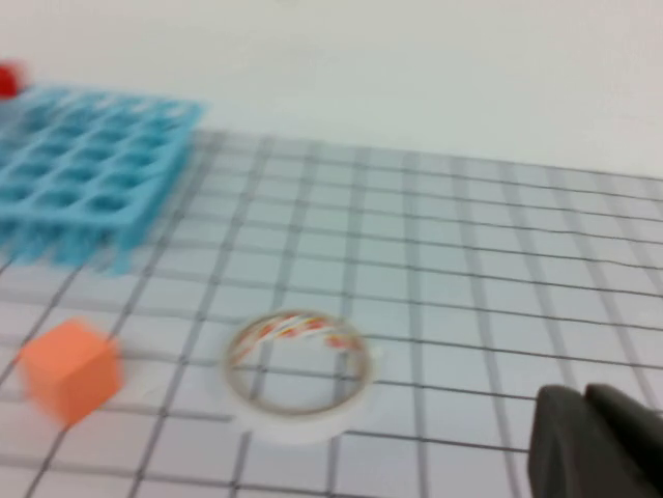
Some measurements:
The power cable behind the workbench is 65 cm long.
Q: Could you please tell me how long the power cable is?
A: The power cable is 65 cm long.
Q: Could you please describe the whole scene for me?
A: A pale surface marked with a grid of dark lines holds an orange cube, a round white bowl-like object with a brown rim, and a blue rack-like item with rows of openings. Part of a red object shows at the left edge, and a dark gripper part is in the lower right corner. The picture is rather blurry, with a plain pale background behind the surface.
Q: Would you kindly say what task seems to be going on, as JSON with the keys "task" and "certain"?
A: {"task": "possibly picking up or moving objects on a tabletop with a gripper", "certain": false}
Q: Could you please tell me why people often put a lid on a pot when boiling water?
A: A lid keeps heat in, so the water boils sooner.
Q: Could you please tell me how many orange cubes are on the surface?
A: There is one orange cube.
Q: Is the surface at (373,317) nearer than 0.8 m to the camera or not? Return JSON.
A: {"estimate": true}
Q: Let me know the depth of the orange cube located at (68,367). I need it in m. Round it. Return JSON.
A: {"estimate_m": 0.32}
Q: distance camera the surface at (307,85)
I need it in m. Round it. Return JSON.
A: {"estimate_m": 0.61}
